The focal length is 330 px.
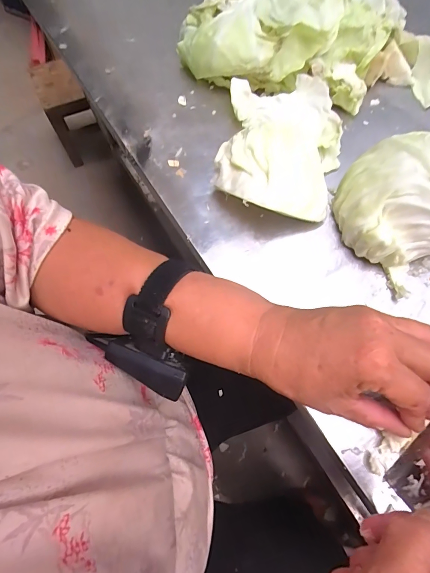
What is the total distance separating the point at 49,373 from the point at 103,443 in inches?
2.33

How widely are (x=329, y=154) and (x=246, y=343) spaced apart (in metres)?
0.218

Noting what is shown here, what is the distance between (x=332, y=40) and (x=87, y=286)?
35.5 cm

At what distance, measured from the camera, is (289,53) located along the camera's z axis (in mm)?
326

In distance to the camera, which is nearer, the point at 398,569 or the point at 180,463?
the point at 398,569

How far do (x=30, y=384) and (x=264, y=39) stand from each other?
36.2 centimetres

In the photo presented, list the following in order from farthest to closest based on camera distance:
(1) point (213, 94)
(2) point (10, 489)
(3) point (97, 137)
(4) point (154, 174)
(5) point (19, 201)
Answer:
(3) point (97, 137), (1) point (213, 94), (4) point (154, 174), (5) point (19, 201), (2) point (10, 489)

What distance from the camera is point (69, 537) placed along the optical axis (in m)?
0.190

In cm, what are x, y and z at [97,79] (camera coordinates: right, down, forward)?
(-13.0, -22.9, 36.4)

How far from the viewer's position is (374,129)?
354 mm

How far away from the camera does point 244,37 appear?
1.054 feet

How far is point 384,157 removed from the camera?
0.268 m

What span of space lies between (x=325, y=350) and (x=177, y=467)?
0.237m

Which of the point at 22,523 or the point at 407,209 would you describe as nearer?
the point at 22,523

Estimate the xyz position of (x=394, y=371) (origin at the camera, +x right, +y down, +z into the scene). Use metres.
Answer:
(0.101, 0.048, 0.186)

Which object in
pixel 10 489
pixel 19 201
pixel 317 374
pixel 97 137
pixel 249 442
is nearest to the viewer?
pixel 10 489

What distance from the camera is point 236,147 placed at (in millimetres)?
276

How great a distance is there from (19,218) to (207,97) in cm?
23.5

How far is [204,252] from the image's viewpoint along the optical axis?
297 millimetres

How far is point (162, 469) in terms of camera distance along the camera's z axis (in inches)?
11.71

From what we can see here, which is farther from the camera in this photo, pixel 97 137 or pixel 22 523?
pixel 97 137

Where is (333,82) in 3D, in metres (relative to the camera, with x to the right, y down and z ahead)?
(0.122, -0.209, 0.339)

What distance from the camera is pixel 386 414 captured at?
0.221 metres
